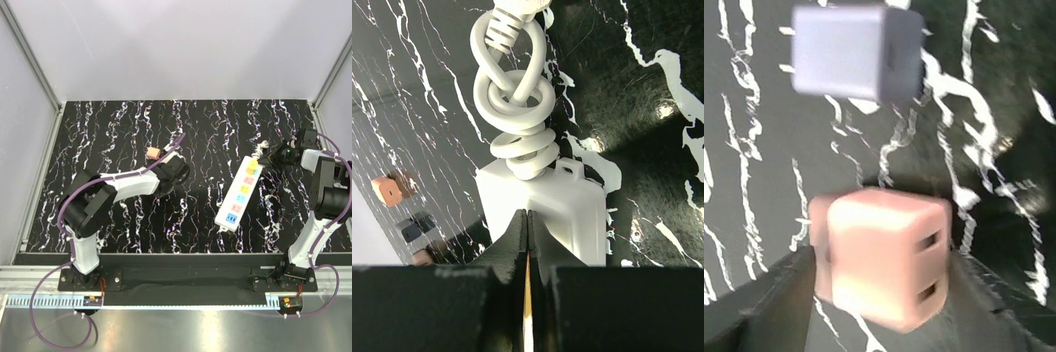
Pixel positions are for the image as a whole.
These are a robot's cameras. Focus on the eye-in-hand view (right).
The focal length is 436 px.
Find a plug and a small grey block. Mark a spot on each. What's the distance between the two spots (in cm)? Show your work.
Plug: at (880, 259), depth ≈ 13.6 cm
Small grey block: at (855, 50), depth ≈ 12.8 cm
Difference in the image plane ≈ 6.3 cm
Depth difference = 13.6 - 12.8 = 0.8 cm
Straight-line distance = √(difference in the image plane² + depth difference²) = √(6.3² + 0.8²) = 6.4 cm
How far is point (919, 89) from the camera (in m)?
0.150
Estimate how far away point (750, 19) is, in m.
0.181
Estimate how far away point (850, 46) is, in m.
0.128
